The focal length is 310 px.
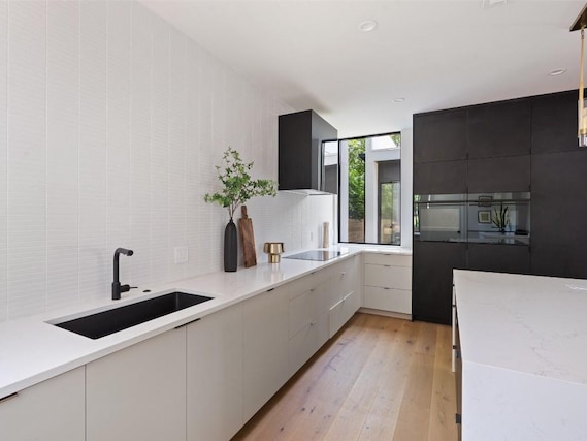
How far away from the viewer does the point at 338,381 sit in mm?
2401

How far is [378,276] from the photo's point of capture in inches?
158

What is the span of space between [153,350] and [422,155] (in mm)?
3500

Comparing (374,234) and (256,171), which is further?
(374,234)

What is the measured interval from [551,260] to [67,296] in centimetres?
401

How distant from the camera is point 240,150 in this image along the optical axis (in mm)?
2623

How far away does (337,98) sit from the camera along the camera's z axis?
3.18 m

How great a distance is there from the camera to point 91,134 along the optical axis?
1.49 meters

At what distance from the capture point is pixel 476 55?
2.38 meters

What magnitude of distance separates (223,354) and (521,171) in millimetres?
3408

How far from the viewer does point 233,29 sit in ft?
6.54

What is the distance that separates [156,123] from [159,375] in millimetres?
1386

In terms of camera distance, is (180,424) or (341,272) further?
(341,272)

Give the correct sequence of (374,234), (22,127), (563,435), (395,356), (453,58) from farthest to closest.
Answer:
(374,234) > (395,356) > (453,58) > (22,127) > (563,435)

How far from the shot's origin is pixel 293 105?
11.2 feet

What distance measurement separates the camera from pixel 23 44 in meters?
1.25

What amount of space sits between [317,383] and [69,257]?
1.88 meters

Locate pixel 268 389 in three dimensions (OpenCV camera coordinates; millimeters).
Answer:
(-161, 1082, 1984)

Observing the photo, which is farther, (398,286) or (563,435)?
(398,286)

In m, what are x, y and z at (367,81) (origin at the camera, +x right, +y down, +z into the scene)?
(0.66, -1.24, 2.81)

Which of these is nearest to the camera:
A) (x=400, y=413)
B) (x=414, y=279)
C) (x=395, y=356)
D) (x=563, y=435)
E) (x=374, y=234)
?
(x=563, y=435)

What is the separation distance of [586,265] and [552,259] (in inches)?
9.8

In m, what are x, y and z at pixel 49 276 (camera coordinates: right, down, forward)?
(-1.08, 0.25, 1.33)
